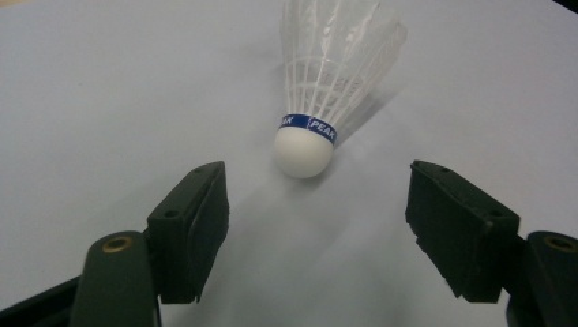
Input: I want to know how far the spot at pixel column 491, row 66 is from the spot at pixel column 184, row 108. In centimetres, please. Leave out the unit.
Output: 20.9
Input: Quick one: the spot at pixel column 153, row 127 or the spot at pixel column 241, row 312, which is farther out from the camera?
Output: spot at pixel column 153, row 127
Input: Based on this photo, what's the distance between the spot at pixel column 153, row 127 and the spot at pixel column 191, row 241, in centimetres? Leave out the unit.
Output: 9.1
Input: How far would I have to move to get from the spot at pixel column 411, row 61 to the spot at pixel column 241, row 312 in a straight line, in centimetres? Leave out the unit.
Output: 18.0
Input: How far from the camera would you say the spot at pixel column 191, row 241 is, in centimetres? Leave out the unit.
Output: 6.7
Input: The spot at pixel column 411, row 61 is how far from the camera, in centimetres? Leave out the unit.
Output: 19.6
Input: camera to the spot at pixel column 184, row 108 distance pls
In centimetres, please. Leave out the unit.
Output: 14.8
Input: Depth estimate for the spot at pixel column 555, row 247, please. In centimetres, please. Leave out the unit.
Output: 6.1
